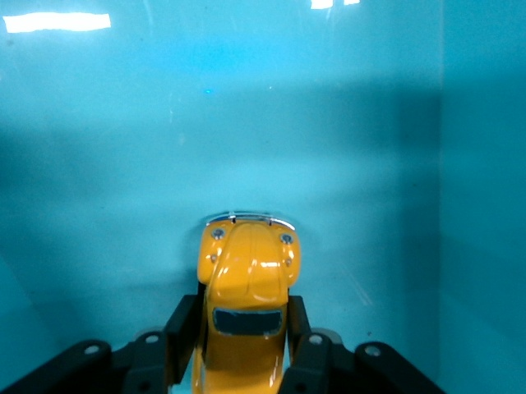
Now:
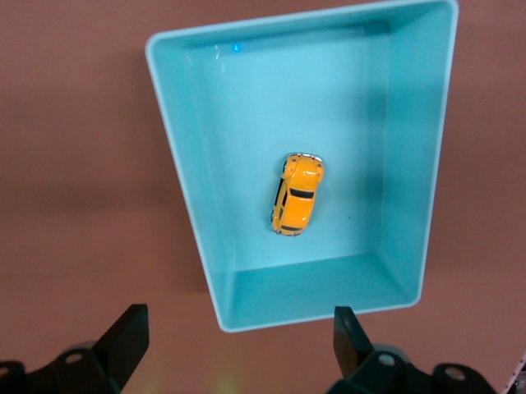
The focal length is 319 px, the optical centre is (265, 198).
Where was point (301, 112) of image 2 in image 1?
[223, 109]
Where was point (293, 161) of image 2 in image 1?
[217, 235]
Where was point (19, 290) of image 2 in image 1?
out of view
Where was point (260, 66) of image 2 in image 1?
out of view
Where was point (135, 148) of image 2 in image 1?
out of view
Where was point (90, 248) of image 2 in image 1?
out of view
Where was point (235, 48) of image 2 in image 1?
out of view
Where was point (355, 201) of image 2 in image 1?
[381, 301]
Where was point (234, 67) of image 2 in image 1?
out of view
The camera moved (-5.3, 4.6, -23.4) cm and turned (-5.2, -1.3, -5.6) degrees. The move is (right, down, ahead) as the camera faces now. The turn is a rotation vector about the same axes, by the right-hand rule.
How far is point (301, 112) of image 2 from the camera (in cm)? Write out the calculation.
In image 1: (223, 109)
Lens distortion: small
Corrected for the turn = (223, 109) rotated by (5.2, 1.3, 5.6) degrees = (240, 74)
Shift in x = 240 - 301 = -61 px
Pixels from centre = 240 - 265 = -25 px
Depth = (focal length * move right - pixels from centre * move ahead) / shift = (319 * (-5.3) - (-25) * (-23.4)) / (-61) = (-1690.7 - 585) / (-61) = -2275.7 / (-61) = 37.3 cm
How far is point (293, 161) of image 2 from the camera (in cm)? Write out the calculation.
In image 1: (217, 235)
Lens distortion: small
Corrected for the turn = (217, 235) rotated by (5.2, 1.3, 5.6) degrees = (223, 201)
Shift in x = 223 - 293 = -70 px
Pixels from centre = 223 - 265 = -42 px
Depth = (focal length * move right - pixels from centre * move ahead) / shift = (319 * (-5.3) - (-42) * (-23.4)) / (-70) = (-1690.7 - 982.8) / (-70) = -2673.5 / (-70) = 38.2 cm
